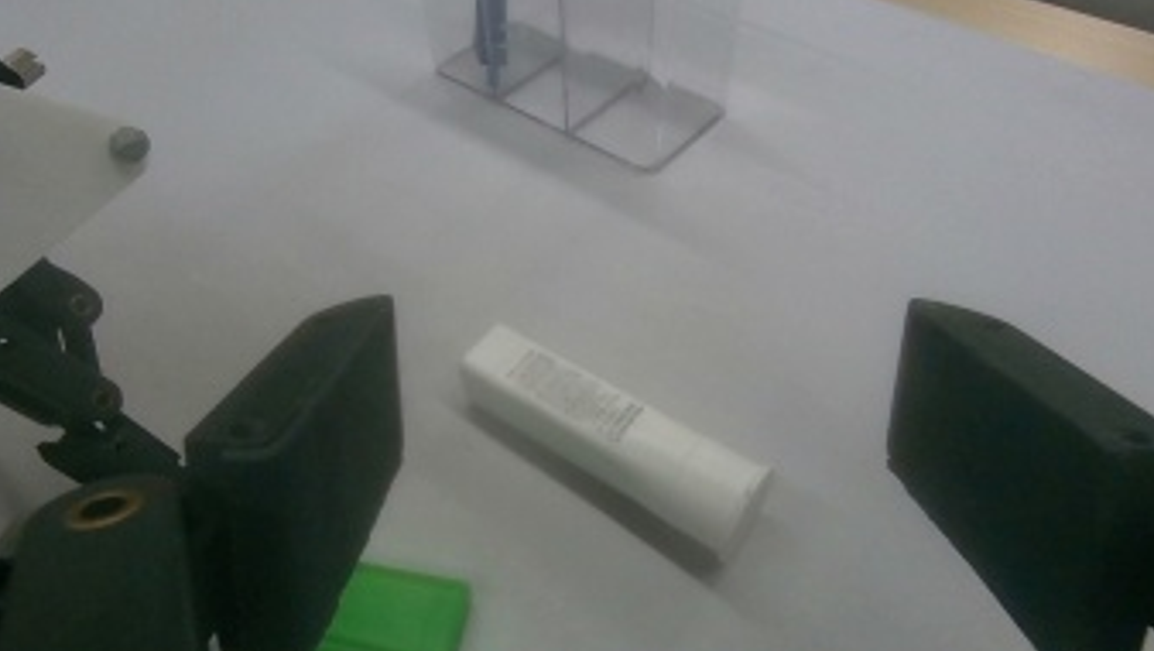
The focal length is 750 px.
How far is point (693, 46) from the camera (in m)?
0.27
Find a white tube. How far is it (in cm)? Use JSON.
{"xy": [683, 474], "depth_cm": 18.2}
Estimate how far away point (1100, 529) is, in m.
0.07
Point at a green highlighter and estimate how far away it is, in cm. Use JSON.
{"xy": [395, 635], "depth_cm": 17.3}
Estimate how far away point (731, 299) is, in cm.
25.1
